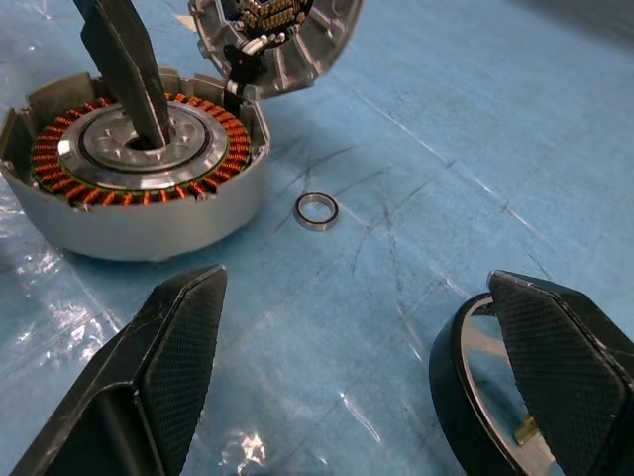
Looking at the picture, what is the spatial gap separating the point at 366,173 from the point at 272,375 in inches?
4.29

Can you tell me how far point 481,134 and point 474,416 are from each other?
17.7cm

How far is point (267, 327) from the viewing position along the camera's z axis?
13.9cm

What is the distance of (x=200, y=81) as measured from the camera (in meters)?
0.17

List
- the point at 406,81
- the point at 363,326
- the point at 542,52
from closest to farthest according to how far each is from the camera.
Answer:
the point at 363,326
the point at 406,81
the point at 542,52

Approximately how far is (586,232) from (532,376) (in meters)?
0.15

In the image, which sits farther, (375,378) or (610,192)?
(610,192)

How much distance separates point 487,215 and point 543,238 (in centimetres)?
2.8

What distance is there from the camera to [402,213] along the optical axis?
18.1cm

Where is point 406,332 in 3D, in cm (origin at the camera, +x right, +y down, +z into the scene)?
(3.5, 3.5, 14.5)

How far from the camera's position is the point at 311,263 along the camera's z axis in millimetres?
158

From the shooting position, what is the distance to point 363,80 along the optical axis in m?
0.24

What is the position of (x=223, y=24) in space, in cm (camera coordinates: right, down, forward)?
(-3.6, -8.7, 15.8)

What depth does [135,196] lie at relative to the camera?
0.426 feet

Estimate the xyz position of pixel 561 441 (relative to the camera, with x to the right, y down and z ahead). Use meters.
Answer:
(0.047, 0.038, 0.072)

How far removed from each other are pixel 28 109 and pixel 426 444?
0.18 meters

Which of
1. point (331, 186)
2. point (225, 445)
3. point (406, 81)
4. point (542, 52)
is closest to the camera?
point (225, 445)

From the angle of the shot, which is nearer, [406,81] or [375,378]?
[375,378]

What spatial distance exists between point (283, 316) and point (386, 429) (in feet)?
0.17

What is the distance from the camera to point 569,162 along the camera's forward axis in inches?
8.89

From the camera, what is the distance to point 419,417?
128mm

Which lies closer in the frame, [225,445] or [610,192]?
[225,445]

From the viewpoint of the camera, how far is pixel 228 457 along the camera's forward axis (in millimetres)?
113
